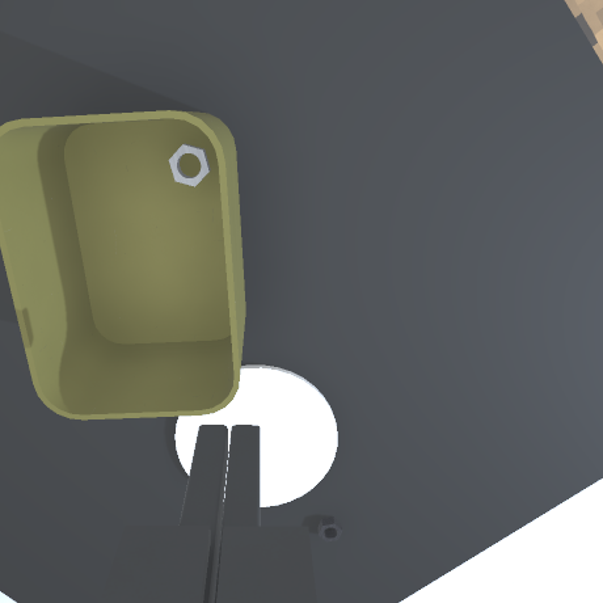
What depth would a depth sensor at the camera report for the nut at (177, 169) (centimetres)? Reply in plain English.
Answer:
The nut at (177, 169) is at a depth of 24.9 cm.
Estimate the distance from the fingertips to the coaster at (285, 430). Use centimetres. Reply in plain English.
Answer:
From the fingertips, the distance to the coaster comes to 13.5 cm.
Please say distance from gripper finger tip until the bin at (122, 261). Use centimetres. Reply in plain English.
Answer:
The bin sits 13.4 cm from the gripper's fingertips.
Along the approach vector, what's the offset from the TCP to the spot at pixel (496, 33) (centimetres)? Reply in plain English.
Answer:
The approach depth from the fingertips to the spot at pixel (496, 33) is about 11.9 cm.
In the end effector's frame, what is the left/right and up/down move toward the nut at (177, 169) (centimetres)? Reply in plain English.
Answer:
The alignment correction needed for the nut at (177, 169) in the end effector's frame is 2.8 cm left and 7.4 cm up.
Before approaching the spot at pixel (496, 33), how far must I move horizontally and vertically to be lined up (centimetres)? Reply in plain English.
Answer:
Centering the claw on the spot at pixel (496, 33) means moving it 10.9 cm right and 12.8 cm up.
